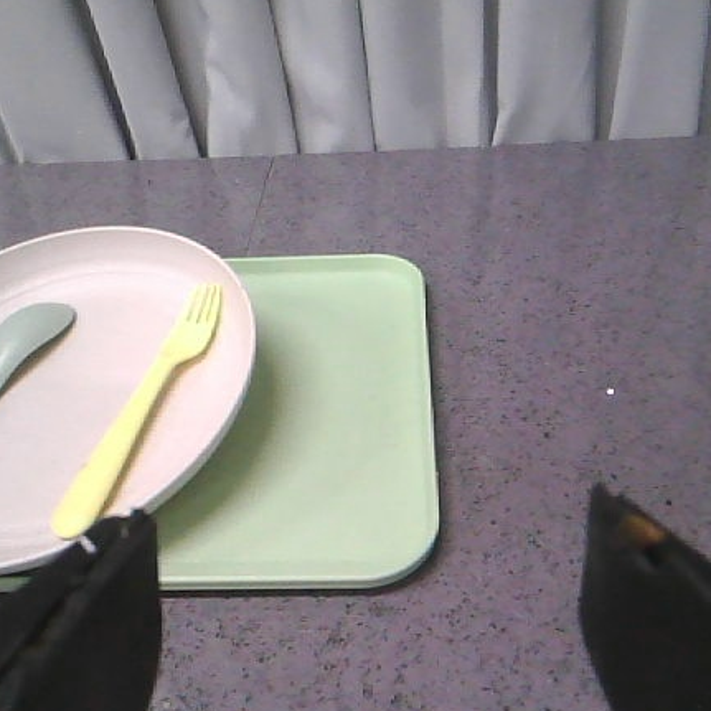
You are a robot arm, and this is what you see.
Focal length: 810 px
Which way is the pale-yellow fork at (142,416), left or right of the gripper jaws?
Left, as far as I can tell.
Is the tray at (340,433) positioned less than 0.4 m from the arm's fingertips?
Yes
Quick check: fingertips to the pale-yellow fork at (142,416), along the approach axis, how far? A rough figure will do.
30 cm.
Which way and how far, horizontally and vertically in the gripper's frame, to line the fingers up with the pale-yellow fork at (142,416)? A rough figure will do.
It's 12 cm left and 12 cm down in the gripper's frame.
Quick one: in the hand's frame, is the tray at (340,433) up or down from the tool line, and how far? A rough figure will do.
The TCP, moving up or down in the gripper's frame to center on the tray at (340,433), needs to go 12 cm down.
